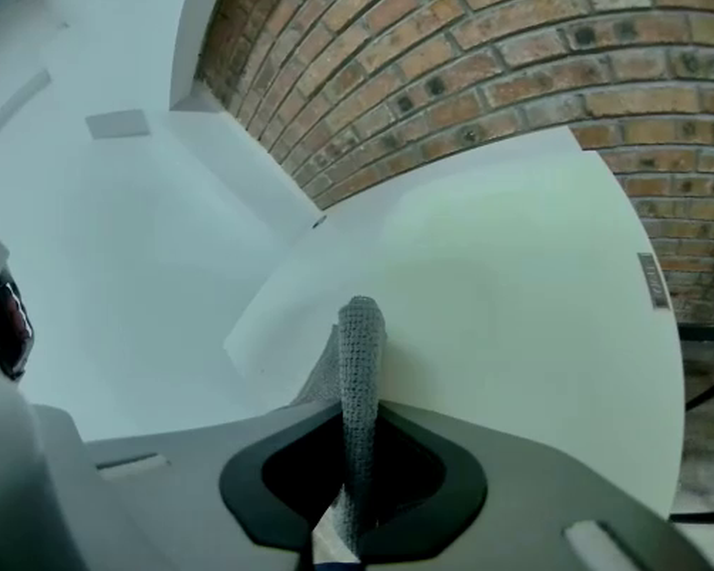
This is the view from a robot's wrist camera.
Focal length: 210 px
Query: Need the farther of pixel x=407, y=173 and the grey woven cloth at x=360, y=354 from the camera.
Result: Pixel x=407, y=173.
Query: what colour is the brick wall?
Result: it's mostly a mix of orange-brown and tan, with some darker patches.
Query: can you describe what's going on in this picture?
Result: a gripper is holding a folded grey textured cloth over a smooth, pale surface. there's a brick wall behind it and a plain white area off to the left. the wide-angle view makes everything look curved.
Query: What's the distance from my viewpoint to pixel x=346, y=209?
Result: Roughly 640 mm.
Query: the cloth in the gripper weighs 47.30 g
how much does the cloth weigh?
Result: 47.30 g
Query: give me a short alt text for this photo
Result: a wrist-camera view of a gripper pinching a grey cloth near a brick wall.
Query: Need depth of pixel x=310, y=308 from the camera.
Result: Roughly 393 mm.
